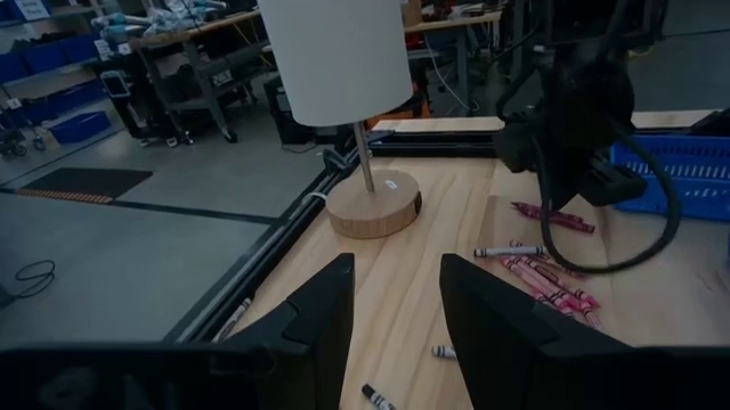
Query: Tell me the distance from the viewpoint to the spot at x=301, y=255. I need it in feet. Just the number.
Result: 1.7
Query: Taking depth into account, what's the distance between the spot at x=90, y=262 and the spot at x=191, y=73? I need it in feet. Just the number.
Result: 6.9
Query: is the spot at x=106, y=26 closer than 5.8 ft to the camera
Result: no
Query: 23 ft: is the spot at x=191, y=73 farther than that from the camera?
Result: no
